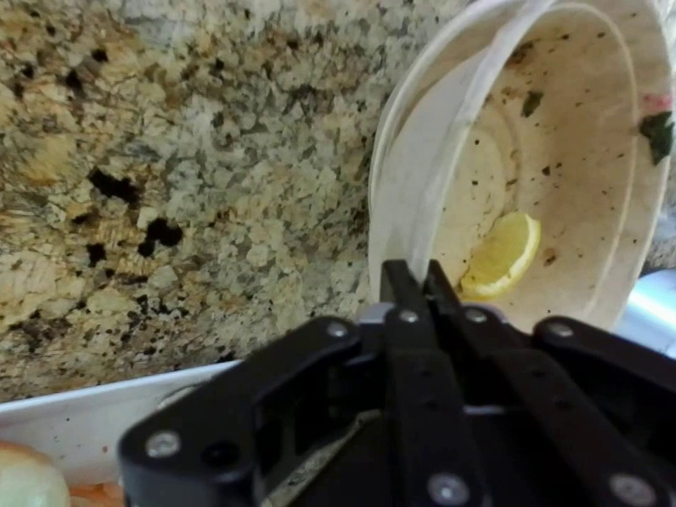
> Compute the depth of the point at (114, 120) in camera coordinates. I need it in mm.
267
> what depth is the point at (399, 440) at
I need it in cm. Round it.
8
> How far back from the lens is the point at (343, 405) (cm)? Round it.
12
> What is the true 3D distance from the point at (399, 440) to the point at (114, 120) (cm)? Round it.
25
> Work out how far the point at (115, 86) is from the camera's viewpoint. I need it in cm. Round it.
26
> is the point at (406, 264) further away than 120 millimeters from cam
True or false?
true
